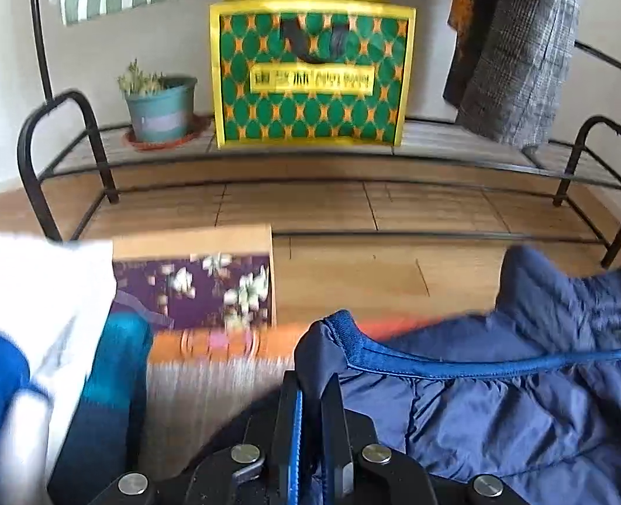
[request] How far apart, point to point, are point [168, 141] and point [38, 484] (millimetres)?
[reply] 673 mm
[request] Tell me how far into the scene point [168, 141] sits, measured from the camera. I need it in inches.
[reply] 25 in
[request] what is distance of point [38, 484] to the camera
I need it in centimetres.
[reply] 7 cm
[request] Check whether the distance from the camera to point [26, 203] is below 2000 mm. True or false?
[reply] true
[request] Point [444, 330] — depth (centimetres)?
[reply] 20 cm
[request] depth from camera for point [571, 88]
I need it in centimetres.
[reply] 95 cm
